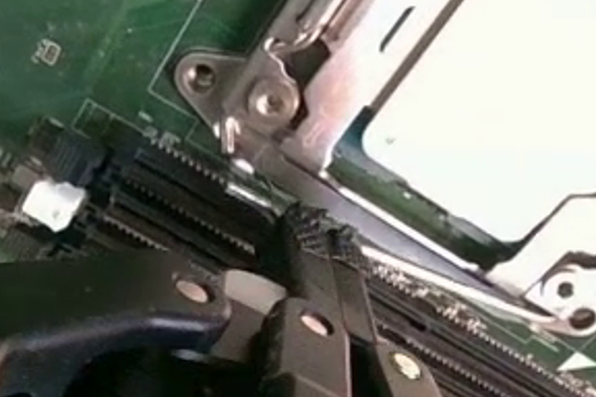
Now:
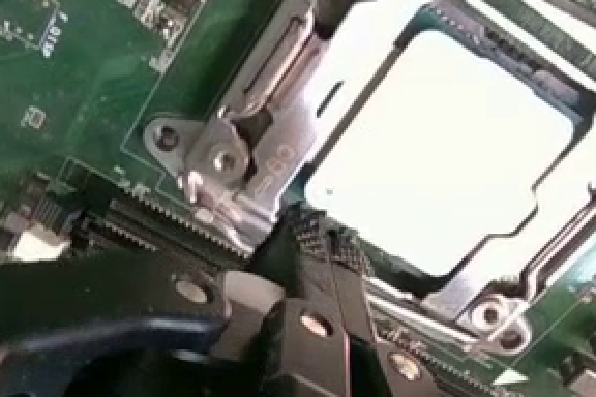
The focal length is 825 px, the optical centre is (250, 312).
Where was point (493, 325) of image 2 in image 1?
[567, 301]
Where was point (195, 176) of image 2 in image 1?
[233, 123]
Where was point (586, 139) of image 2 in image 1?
out of view
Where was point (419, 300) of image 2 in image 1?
[483, 272]
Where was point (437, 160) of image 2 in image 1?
[518, 103]
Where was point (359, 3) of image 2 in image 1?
out of view
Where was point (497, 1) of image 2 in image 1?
out of view
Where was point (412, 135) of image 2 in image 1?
[491, 73]
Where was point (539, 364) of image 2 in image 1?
out of view
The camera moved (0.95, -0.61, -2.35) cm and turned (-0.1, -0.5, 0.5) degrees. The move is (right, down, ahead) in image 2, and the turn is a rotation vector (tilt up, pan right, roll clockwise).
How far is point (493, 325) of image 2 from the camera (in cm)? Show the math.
Match in image 1: (567, 301)
Lens distortion: small
Corrected for the turn = (567, 301) rotated by (0.1, 0.5, -0.5) degrees = (575, 297)
Disparity in x = 575 − 493 = 82 px
Pixels from centre = 575 − 250 = 325 px
Depth = (focal length × move right − pixels from centre × move ahead) / disparity = (825 × 0.95 − 325 × (-2.35)) / 82 = (783.75 − (-763.75)) / 82 = 1547.5 / 82 = 18.9 cm
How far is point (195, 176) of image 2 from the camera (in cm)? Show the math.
Match in image 1: (233, 123)
Lens distortion: small
Corrected for the turn = (233, 123) rotated by (0.1, 0.5, -0.5) degrees = (239, 122)
Disparity in y = 122 − 176 = -54 px
Pixels from centre = 122 − 312 = -190 px
Depth = (focal length × move down − pixels from centre × move ahead) / disparity = (825 × (-0.61) − (-190) × (-2.35)) / (-54) = (-503.25 − 446.5) / (-54) = -949.75 / (-54) = 17.6 cm
